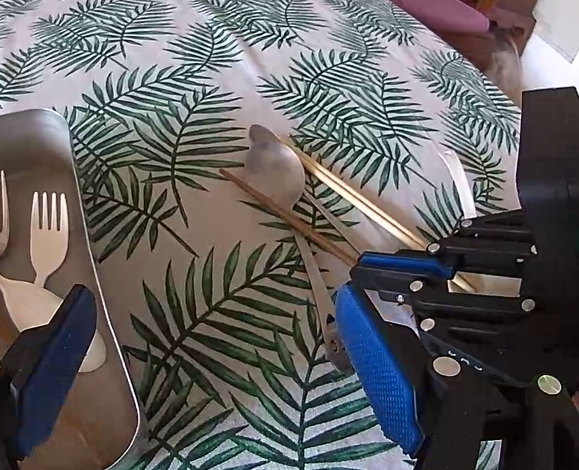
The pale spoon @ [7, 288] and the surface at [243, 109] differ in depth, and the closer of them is the pale spoon @ [7, 288].
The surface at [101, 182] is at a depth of 241 millimetres.
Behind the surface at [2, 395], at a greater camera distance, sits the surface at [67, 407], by 97 millimetres.
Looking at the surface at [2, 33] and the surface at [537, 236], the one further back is the surface at [2, 33].
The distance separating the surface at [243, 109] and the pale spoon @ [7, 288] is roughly 230 millimetres.
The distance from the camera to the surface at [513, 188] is 347 millimetres.
